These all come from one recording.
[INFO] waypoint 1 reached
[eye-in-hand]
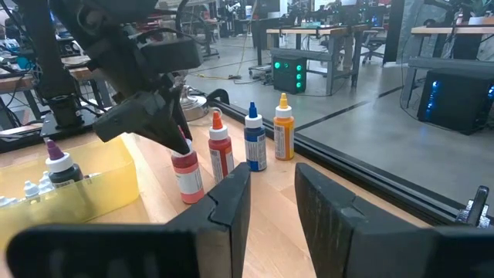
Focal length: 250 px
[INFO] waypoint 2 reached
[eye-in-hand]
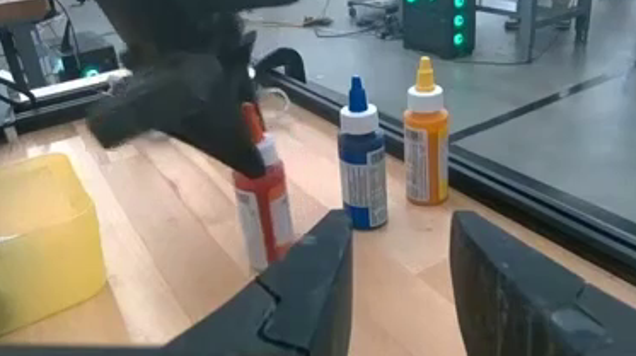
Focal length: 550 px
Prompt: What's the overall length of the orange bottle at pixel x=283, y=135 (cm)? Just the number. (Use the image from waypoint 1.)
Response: 12.2

